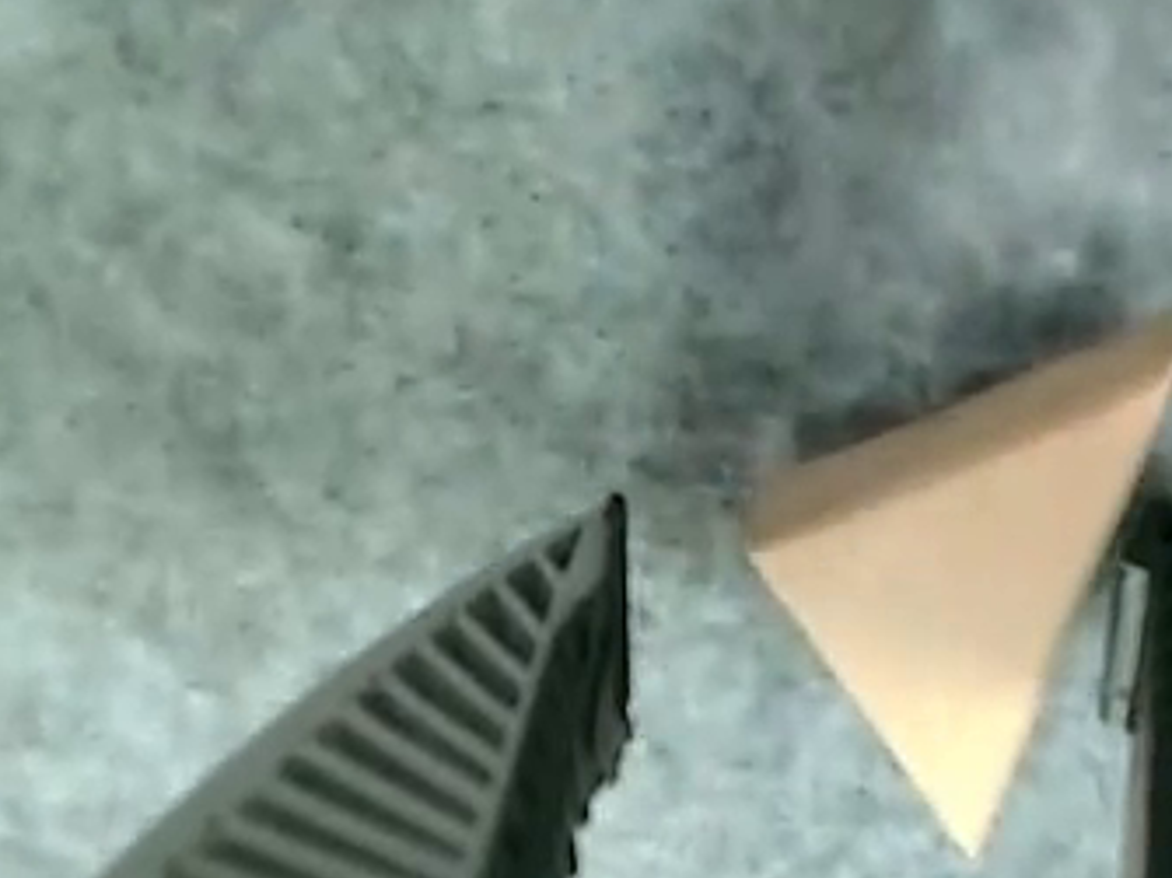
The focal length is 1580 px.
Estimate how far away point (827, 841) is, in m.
0.144
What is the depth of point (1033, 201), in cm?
11.1
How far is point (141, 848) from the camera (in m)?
0.086
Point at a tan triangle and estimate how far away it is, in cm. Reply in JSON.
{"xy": [967, 568], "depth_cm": 11.5}
